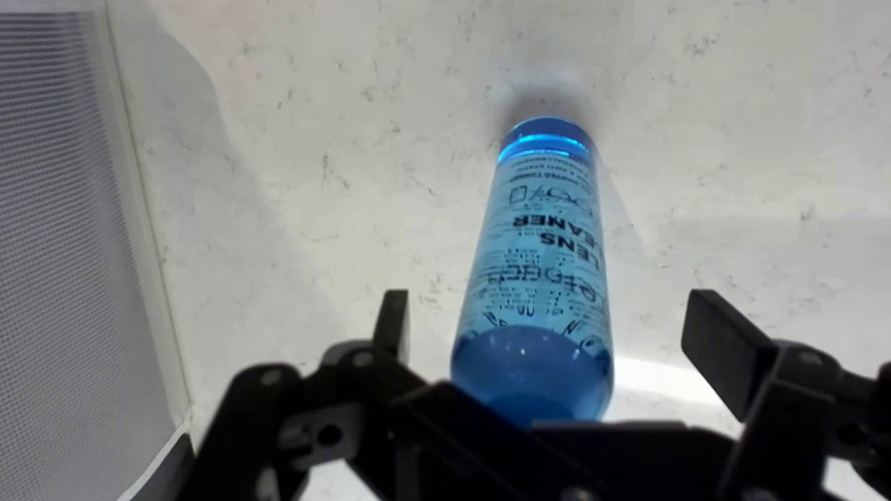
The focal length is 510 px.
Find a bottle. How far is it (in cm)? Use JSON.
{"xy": [533, 342], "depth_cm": 12.9}
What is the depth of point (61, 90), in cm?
23.5
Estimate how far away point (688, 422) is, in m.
0.312
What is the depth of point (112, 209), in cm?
28.2
